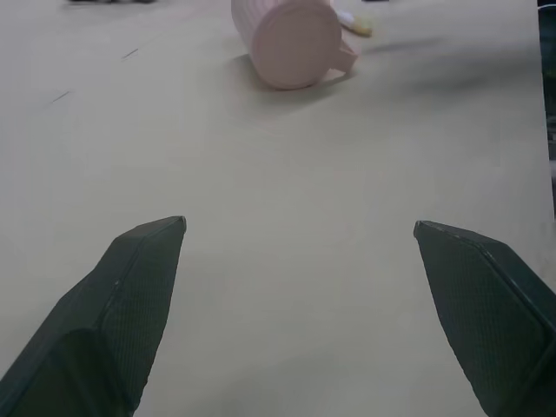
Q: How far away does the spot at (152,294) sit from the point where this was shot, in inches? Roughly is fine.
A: 3 in.
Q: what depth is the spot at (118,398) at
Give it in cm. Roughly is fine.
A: 6 cm.
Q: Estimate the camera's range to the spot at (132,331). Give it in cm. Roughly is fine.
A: 7 cm.
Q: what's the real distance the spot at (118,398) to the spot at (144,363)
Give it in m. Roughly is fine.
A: 0.01 m.
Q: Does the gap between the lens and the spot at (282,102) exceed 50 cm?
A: No.
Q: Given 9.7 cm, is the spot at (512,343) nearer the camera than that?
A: Yes.
